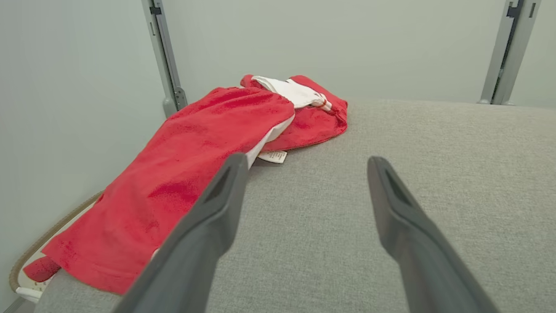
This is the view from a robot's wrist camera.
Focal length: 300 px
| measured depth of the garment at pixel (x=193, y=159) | 32.8 centimeters. |
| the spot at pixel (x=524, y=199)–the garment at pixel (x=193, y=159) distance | 34.5 centimeters. |
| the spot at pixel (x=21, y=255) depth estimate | 56.5 centimeters. |
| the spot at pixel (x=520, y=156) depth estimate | 34.0 centimeters. |
